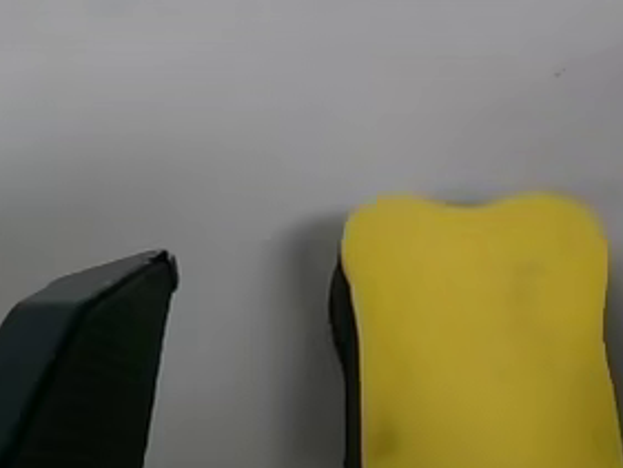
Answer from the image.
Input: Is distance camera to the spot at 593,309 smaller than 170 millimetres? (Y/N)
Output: Y
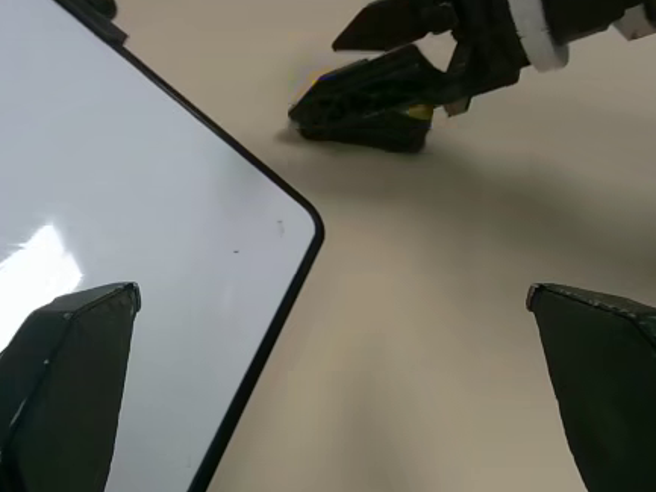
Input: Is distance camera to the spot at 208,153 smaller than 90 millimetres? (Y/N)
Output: N
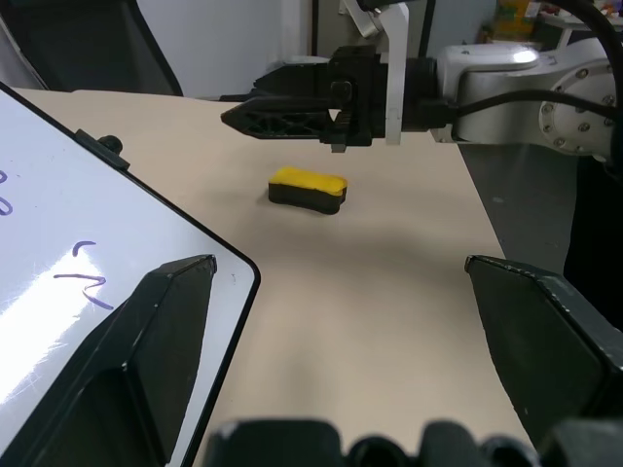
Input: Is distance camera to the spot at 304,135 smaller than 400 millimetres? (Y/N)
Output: Y
